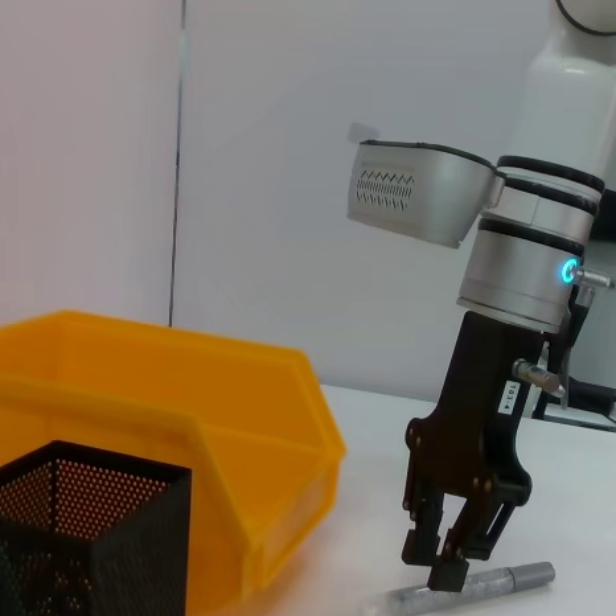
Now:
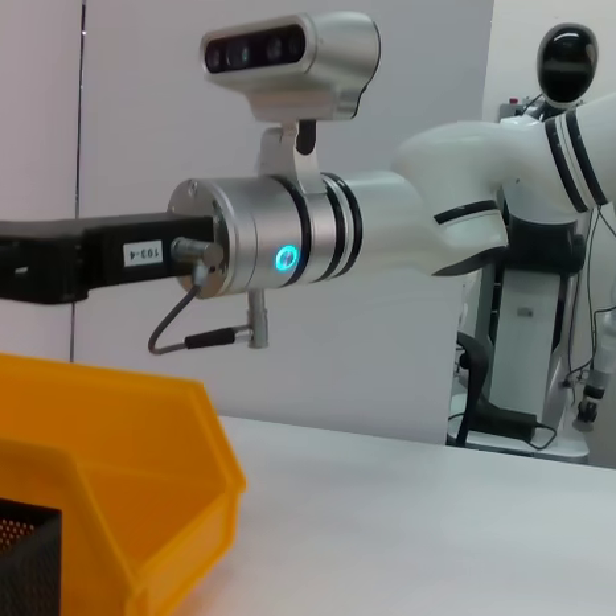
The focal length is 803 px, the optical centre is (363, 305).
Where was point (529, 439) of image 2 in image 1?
[608, 413]
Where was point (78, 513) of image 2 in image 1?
[202, 473]
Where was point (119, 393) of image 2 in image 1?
[229, 360]
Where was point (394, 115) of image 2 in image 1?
[489, 87]
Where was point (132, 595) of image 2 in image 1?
[250, 551]
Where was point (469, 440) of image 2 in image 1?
[548, 413]
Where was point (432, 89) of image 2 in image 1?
[530, 60]
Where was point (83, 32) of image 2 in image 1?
[186, 7]
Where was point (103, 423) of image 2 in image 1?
[213, 388]
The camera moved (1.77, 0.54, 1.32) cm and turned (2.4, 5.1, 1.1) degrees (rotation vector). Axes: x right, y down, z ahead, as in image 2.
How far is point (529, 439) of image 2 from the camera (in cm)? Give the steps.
Same point in image 1: (608, 413)
Lens distortion: small
Corrected for the turn = (608, 413) rotated by (-2.4, -5.1, -1.1) degrees = (535, 441)
Disparity in x = 535 - 529 = 6 px, too small to triangulate
Estimated depth ≈ 249.6 cm
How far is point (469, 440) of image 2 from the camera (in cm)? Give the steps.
Same point in image 1: (548, 413)
Lens distortion: small
Corrected for the turn = (548, 413) rotated by (-2.4, -5.1, -1.1) degrees = (477, 443)
Disparity in x = 477 - 469 = 8 px, too small to triangulate
Estimated depth ≈ 247.2 cm
